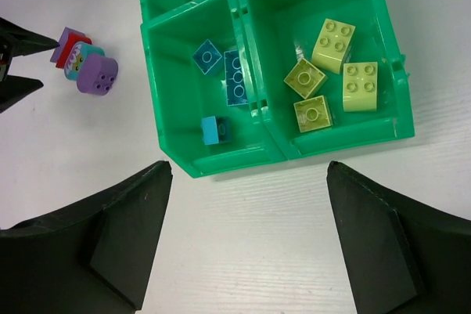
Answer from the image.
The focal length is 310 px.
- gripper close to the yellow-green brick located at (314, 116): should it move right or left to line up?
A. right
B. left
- A
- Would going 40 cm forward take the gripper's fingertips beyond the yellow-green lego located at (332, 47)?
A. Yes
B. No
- A
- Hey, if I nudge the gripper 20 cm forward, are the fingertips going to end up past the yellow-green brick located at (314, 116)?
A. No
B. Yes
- B
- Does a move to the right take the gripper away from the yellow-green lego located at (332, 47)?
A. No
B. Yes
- A
